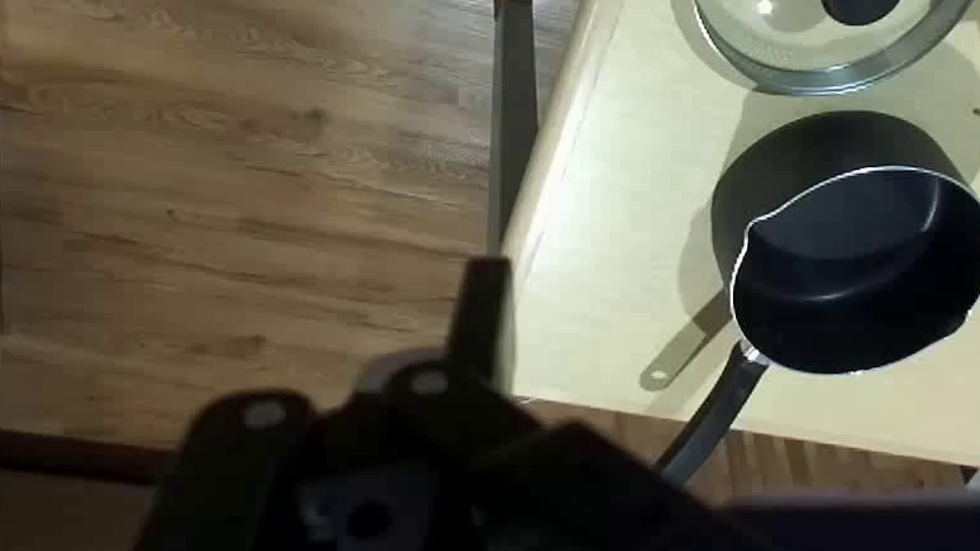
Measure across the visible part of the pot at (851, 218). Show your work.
True size ≈ 20.0 cm
Opposite edges: (727, 168), (841, 373)
Size in pixels = sqrt((841 - 727)^2 + (373 - 168)^2) = 235 px
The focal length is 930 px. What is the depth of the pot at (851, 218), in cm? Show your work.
Depth = focal length * true size / size in pixels = 930 * 20.0 / 235 = 79.1 cm
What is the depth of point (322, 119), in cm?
160.9
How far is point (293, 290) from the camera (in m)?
1.81
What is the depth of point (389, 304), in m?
1.85
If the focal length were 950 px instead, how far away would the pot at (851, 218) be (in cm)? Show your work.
Depth = focal length * true size / size in pixels = 950 * 20.0 / 235 = 80.9 cm
